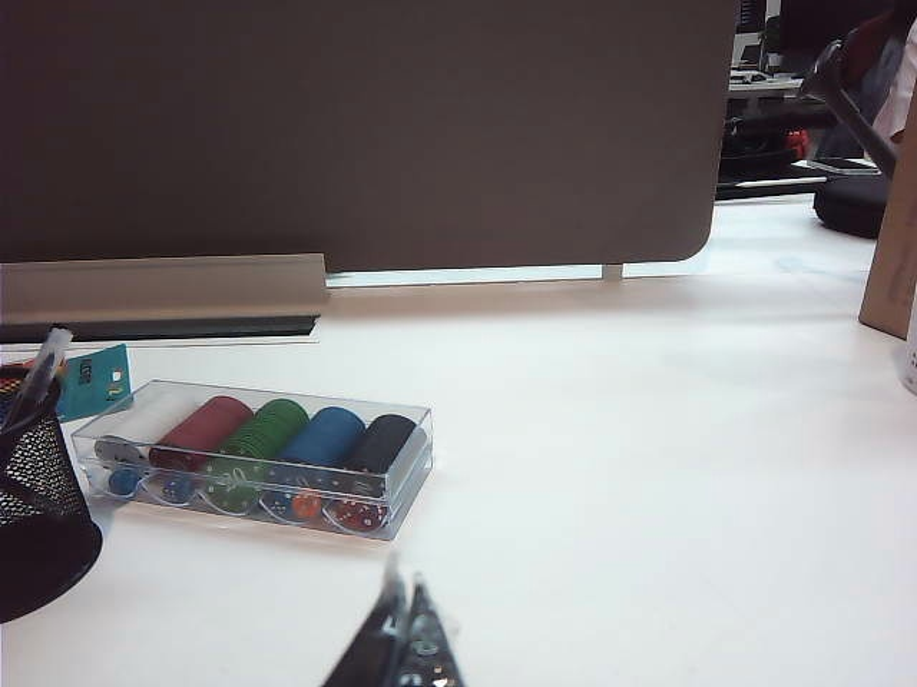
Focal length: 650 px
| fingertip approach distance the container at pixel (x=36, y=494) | 17 centimetres. |
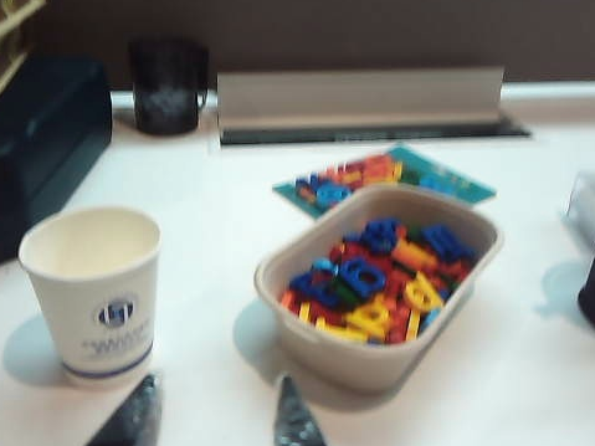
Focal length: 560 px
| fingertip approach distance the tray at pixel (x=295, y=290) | 22 centimetres. |
